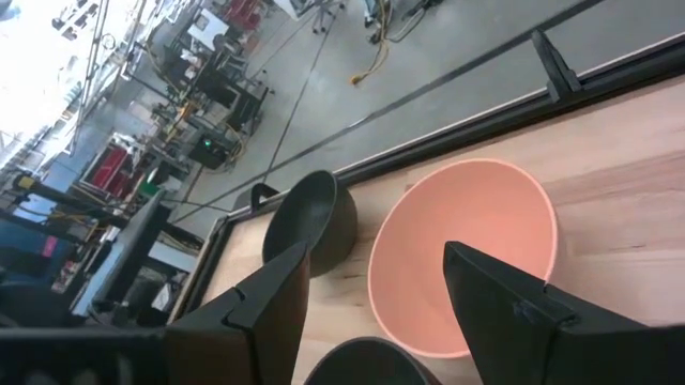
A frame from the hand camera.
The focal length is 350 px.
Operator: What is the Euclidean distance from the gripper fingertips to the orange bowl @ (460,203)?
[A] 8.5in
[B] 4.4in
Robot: A
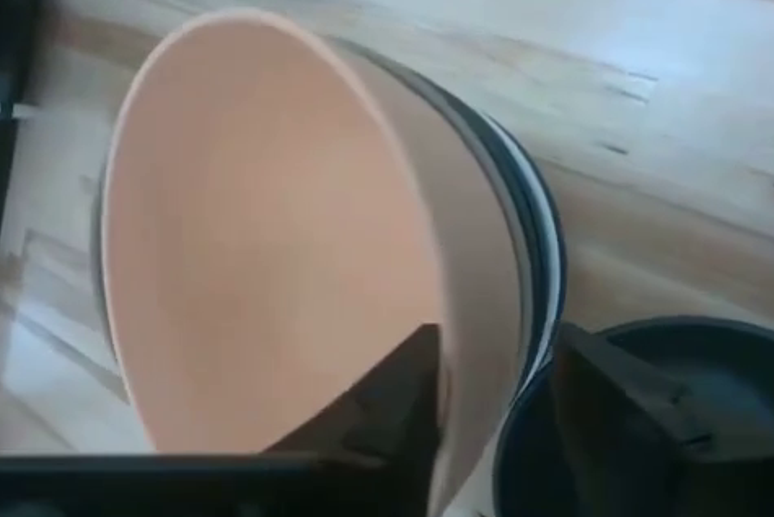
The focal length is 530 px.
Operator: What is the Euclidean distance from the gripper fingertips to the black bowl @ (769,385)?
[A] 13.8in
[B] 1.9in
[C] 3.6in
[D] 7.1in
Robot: D
